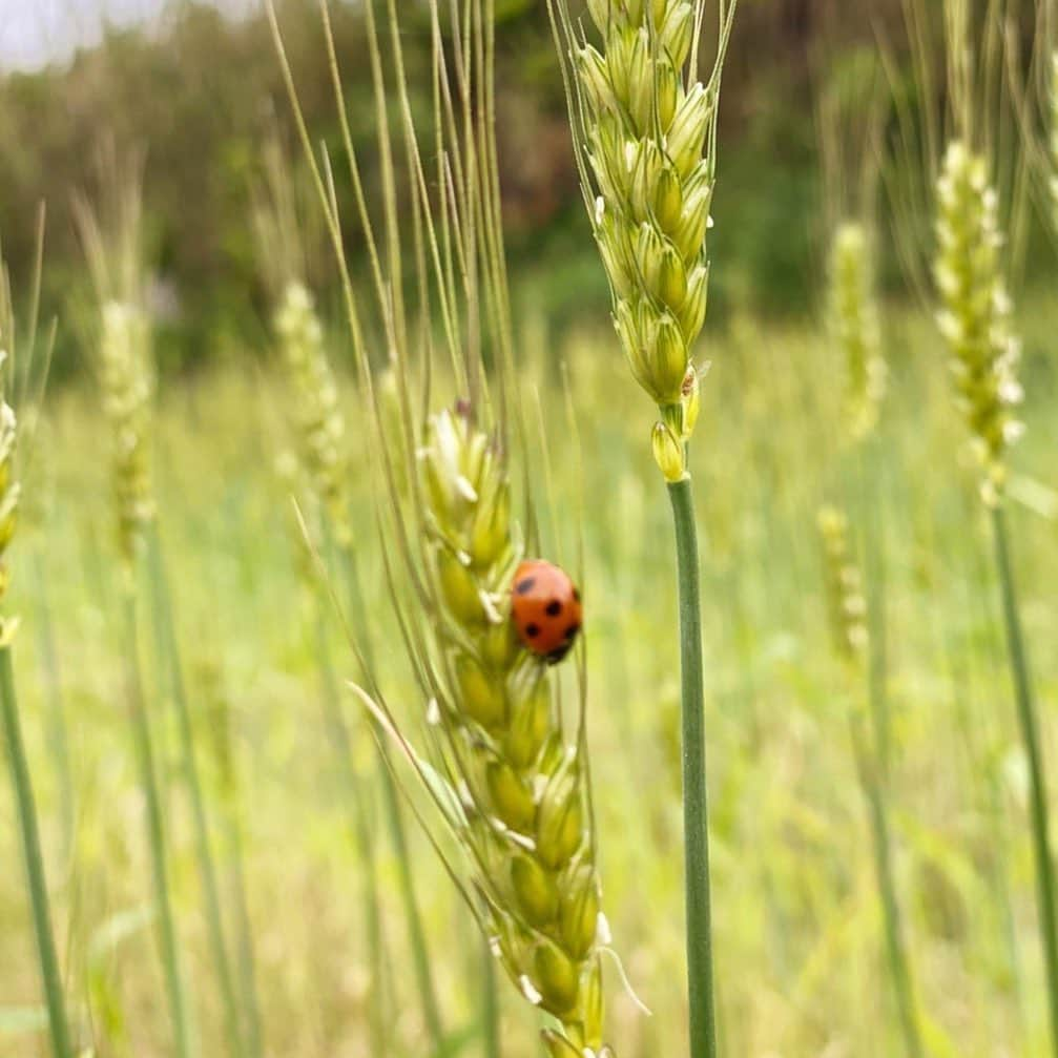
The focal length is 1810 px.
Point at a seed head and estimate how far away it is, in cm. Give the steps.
Position in the image: (509, 741)
Edges: (445, 413), (578, 1053)
Apparent size = √((578 - 445)² + (1053 - 413)²) = 654 px
Real size ≈ 5.0 cm
Distance = focal length · real size / apparent size = 1810 · 5.0 / 654 = 13.8 cm
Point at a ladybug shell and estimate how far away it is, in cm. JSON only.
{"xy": [545, 609], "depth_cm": 13.9}
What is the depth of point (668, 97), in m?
0.14
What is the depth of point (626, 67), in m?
0.14
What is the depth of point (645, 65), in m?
0.14
